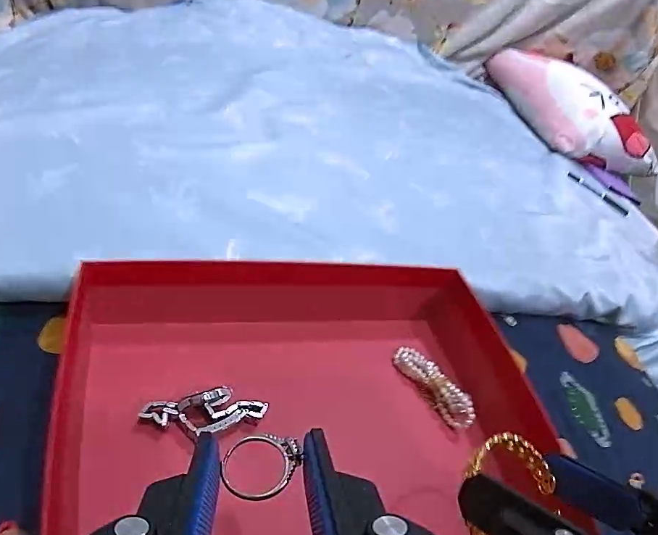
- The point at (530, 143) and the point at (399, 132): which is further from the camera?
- the point at (530, 143)
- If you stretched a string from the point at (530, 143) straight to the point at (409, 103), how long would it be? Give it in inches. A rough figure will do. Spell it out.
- eleven inches
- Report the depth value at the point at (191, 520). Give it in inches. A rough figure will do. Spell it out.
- three inches
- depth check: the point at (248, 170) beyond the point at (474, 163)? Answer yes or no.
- no
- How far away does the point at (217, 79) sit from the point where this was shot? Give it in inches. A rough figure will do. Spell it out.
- twenty-one inches
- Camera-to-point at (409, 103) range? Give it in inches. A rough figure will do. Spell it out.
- twenty-seven inches
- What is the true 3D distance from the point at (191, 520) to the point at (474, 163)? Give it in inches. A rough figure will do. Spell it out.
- twenty-two inches
